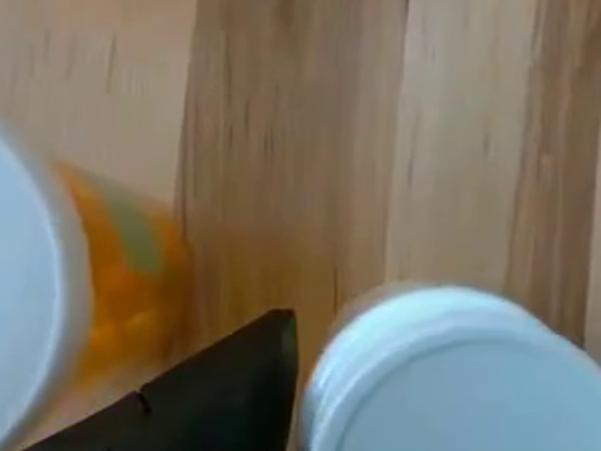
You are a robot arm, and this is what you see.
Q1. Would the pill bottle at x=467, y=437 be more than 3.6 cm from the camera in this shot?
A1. yes

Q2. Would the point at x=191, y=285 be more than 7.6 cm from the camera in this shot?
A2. yes

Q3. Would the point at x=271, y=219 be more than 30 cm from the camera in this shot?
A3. no

